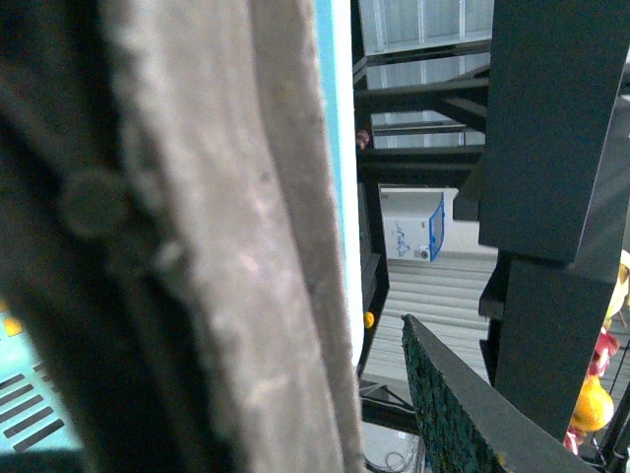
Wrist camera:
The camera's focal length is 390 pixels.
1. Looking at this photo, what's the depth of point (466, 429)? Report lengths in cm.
It's roughly 6.8 cm from the lens.
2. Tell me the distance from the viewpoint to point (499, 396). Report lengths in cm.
About 7.2 cm from the camera.
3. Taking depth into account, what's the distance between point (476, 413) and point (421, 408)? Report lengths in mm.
Around 24 mm.
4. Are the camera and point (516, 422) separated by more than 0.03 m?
yes
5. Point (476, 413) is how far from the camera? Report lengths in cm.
Approximately 6.7 cm.
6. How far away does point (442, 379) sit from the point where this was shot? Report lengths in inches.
Point (442, 379) sits about 3.0 in away.
